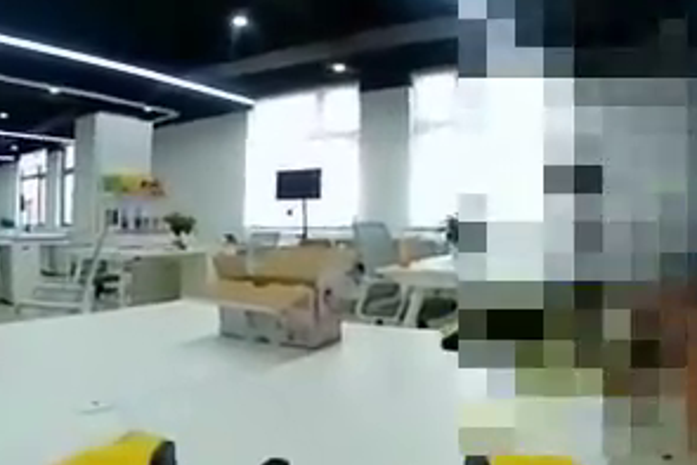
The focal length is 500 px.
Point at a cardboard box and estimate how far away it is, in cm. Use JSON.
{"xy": [277, 296], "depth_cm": 96.5}
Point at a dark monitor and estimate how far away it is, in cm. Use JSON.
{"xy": [294, 182], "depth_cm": 651.4}
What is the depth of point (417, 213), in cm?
578.5
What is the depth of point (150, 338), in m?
1.043
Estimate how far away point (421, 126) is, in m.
5.903
